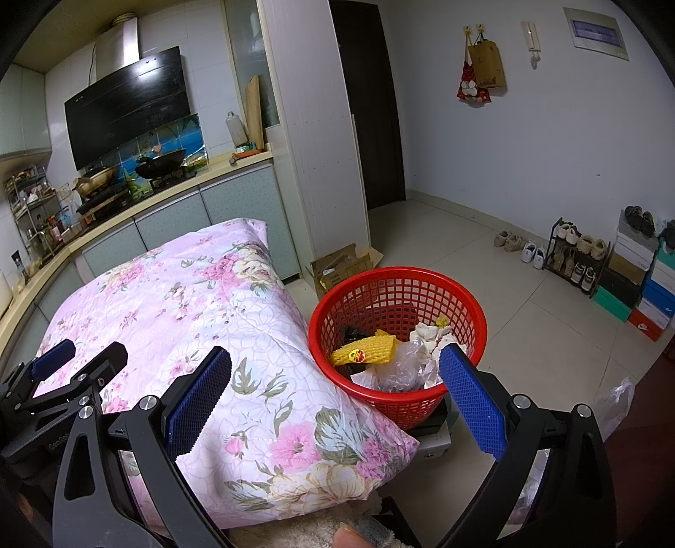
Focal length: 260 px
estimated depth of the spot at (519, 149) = 123.3 centimetres
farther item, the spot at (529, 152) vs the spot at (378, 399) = the spot at (529, 152)
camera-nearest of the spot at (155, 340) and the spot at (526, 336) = the spot at (155, 340)
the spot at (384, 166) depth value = 219.6 centimetres
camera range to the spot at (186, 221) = 107.8 centimetres
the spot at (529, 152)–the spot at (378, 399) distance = 180.5 centimetres
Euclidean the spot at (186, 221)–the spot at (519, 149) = 201.9 centimetres
